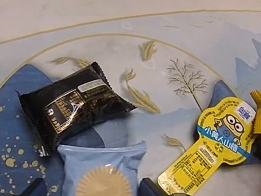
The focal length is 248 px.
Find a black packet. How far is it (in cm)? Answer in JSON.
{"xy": [72, 110], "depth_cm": 17.2}
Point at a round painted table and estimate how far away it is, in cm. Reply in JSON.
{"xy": [62, 3], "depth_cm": 27.8}
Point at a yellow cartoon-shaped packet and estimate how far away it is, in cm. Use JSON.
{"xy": [214, 145], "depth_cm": 17.5}
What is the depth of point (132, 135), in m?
0.191
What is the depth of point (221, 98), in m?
0.213
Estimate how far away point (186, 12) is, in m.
0.283
